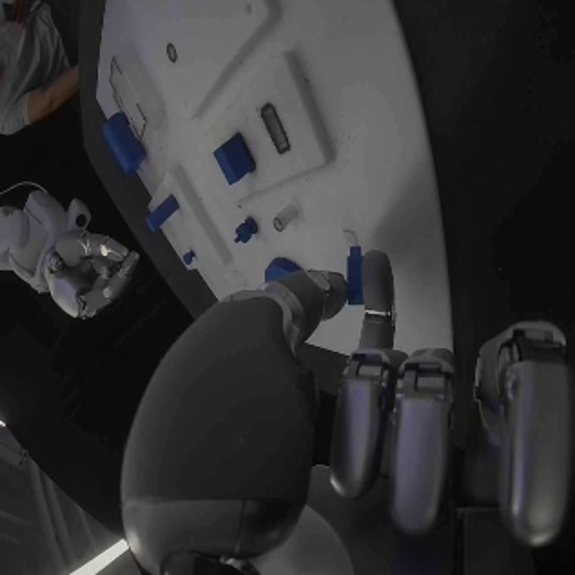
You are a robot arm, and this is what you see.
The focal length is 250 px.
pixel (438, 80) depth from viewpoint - 8 cm
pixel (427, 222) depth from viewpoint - 11 cm
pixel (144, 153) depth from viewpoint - 27 cm
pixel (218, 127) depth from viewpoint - 16 cm
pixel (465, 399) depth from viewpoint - 16 cm
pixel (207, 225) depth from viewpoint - 27 cm
